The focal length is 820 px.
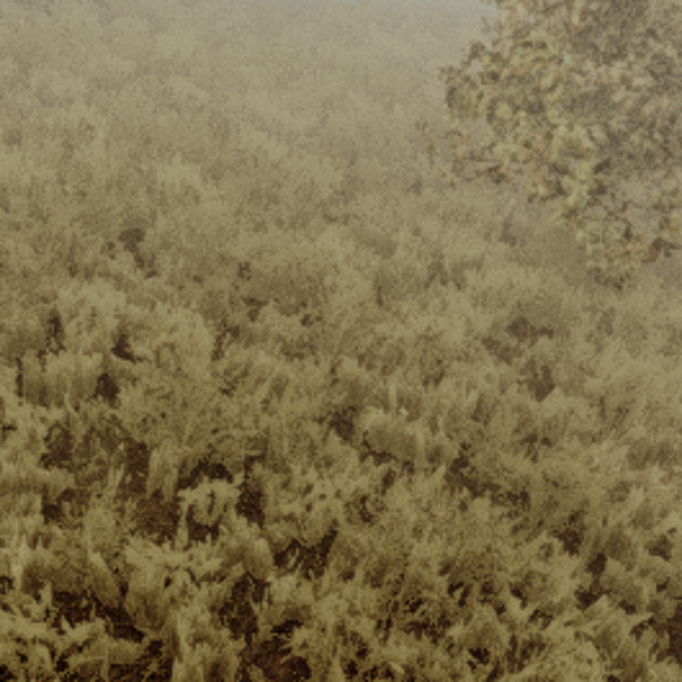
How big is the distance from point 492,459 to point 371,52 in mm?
6927

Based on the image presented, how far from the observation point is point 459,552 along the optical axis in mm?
4398

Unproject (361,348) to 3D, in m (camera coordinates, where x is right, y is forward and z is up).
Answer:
(0.11, 5.45, -0.03)

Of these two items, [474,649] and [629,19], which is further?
[629,19]

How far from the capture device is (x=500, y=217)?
303 inches

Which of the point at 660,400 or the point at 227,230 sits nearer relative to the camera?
the point at 660,400

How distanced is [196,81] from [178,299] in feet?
14.3

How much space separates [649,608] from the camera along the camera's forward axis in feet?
15.5

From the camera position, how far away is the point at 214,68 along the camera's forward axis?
9241mm

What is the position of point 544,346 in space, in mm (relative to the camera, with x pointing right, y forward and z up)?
(1508, 6394, -12)

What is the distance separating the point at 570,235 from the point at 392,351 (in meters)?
2.36

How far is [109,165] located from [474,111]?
3058 millimetres

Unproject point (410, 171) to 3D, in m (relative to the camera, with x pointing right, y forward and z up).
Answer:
(0.71, 8.79, 1.85)

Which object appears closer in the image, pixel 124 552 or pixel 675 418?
pixel 124 552

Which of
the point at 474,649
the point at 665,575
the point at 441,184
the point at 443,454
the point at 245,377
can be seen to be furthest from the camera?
the point at 441,184

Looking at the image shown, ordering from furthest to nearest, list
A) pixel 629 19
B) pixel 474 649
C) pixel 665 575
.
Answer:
1. pixel 629 19
2. pixel 665 575
3. pixel 474 649

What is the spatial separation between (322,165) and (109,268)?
2173 millimetres

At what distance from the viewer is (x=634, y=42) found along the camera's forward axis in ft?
20.2

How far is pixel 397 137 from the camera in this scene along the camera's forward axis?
855 cm

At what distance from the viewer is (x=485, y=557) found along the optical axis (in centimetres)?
440

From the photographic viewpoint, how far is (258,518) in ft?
15.4

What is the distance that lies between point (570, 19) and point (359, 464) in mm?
3617

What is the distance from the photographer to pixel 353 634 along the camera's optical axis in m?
3.93
